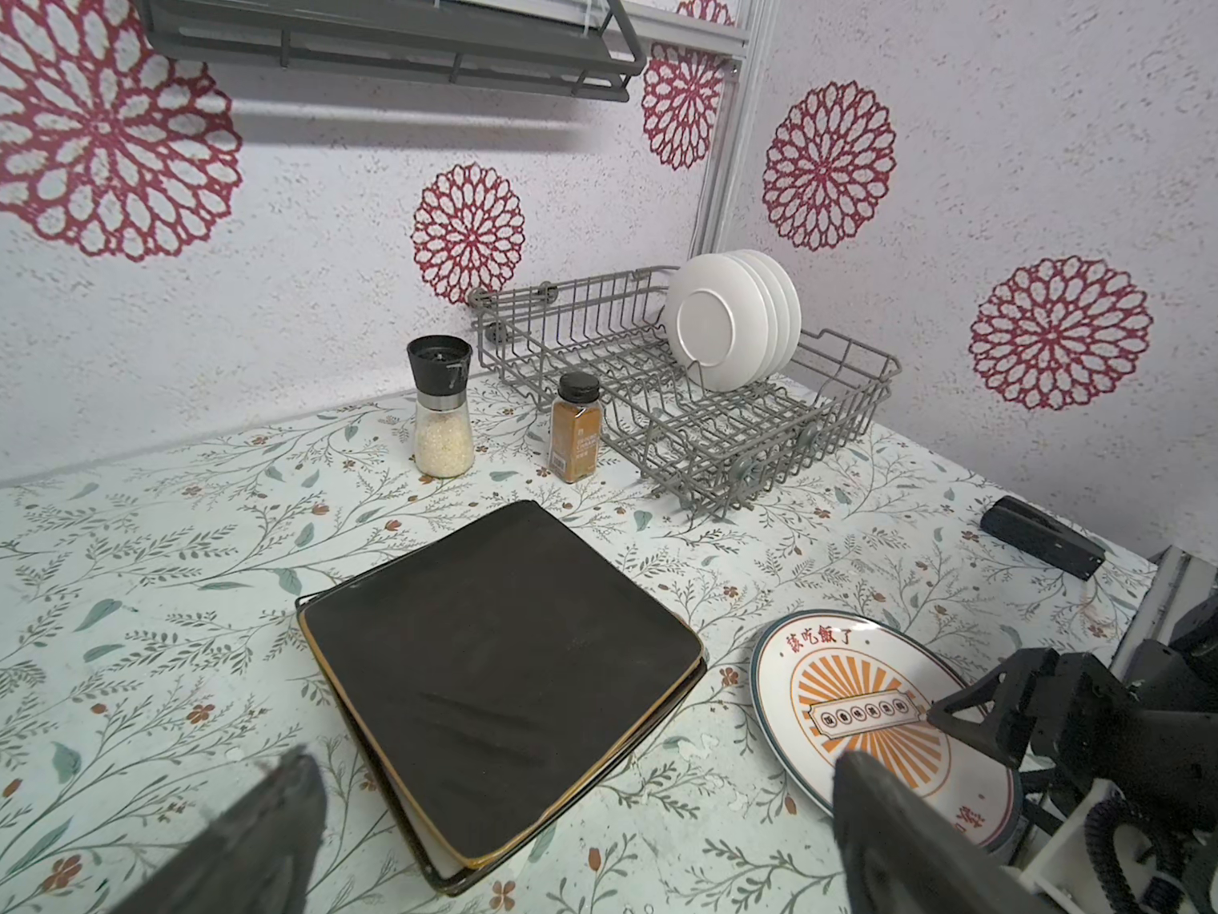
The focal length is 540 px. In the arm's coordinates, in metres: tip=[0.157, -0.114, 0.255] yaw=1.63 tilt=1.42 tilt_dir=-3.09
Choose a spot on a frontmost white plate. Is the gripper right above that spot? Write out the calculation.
Frontmost white plate: pixel (847, 682)
Where the gripper would land: below the picture
Offset right in the picture ~ 0.229 m
Offset up in the picture ~ 0.202 m
Picture right, in the arm's axes = (cos(yaw), sin(yaw)) = (cos(1.63), sin(1.63)) = (-0.059, 0.998)
Picture up, in the arm's axes = (-sin(yaw), cos(yaw)) = (-0.998, -0.059)
Move = offset right * picture right + offset up * picture up = 0.229 * (-0.059, 0.998) + 0.202 * (-0.998, -0.059) = (-0.215, 0.217) m
Target = tip + move = (0.157, -0.114) + (-0.215, 0.217) = (-0.058, 0.103) m
Length of the move = sqrt((-0.215)**2 + 0.217**2) = 0.305 m
Lined up (within 0.02 m)? 0.305 >= 0.02, so no
